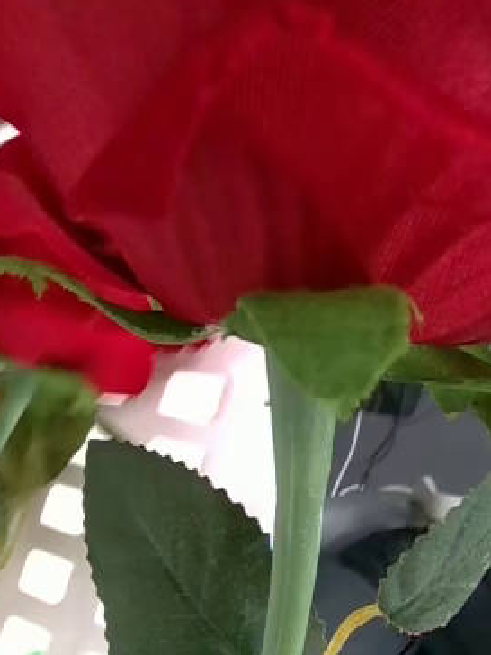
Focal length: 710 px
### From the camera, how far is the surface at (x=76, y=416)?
10.2 in.

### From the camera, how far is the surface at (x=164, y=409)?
9.9 in.

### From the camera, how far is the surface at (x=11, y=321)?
9.3 in.

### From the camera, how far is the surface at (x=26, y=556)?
10.1 in.

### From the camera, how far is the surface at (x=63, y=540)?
9.9 in.

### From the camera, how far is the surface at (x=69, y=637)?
9.2 in.

